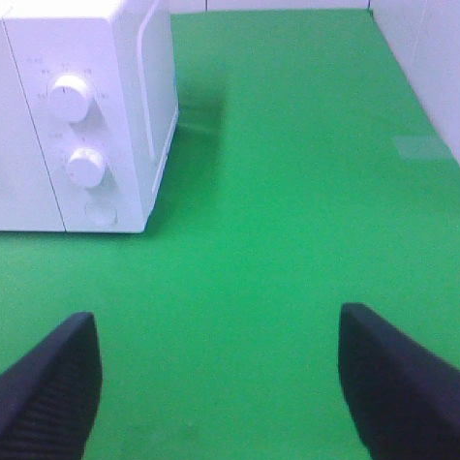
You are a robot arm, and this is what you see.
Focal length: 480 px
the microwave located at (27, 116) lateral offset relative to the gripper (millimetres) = left: 171
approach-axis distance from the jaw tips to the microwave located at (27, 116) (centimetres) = 37.4
